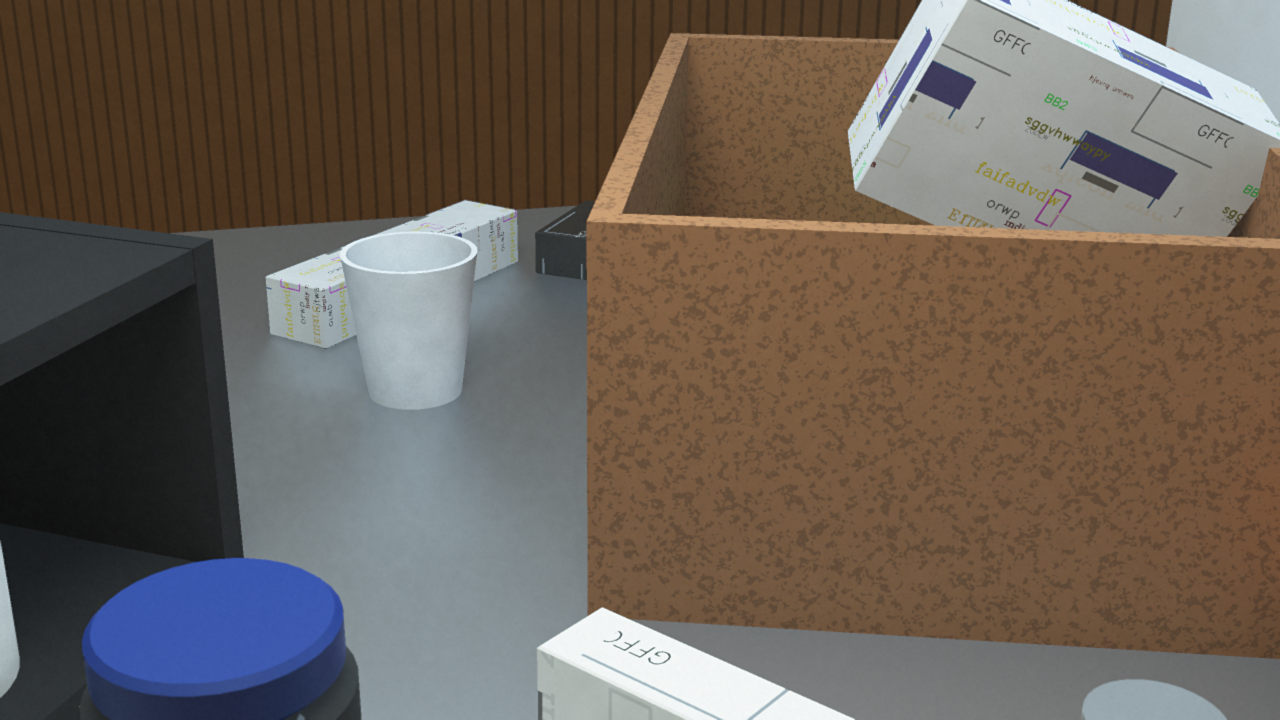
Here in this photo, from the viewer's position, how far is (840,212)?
3.147ft

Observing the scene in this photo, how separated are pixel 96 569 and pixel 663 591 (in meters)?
0.236

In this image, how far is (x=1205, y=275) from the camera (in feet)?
1.822

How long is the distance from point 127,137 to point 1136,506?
305.0 cm

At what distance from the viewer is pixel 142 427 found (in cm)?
62.9

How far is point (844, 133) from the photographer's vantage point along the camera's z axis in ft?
3.086

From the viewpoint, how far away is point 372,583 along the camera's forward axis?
0.657m

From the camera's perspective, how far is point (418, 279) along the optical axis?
2.593 feet

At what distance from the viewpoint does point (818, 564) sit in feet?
2.017

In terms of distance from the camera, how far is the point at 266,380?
86.3cm

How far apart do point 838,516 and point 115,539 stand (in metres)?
0.307

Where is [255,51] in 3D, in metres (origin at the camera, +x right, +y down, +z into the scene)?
(-0.798, -0.640, 3.185)

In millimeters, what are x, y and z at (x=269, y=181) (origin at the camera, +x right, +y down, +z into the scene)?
(-794, -383, 3288)

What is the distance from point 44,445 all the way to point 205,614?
1.039 ft

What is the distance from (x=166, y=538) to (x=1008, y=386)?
35.1 centimetres

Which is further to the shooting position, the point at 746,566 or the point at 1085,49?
the point at 1085,49

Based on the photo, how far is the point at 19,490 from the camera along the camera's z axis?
665mm

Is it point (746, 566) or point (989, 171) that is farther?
point (989, 171)

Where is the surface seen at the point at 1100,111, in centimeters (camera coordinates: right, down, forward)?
(20.5, -11.1, 68.2)

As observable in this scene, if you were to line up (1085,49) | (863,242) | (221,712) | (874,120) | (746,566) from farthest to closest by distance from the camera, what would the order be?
(874,120), (1085,49), (746,566), (863,242), (221,712)

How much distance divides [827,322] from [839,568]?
0.105 m

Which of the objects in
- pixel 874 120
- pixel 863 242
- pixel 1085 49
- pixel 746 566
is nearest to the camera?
pixel 863 242
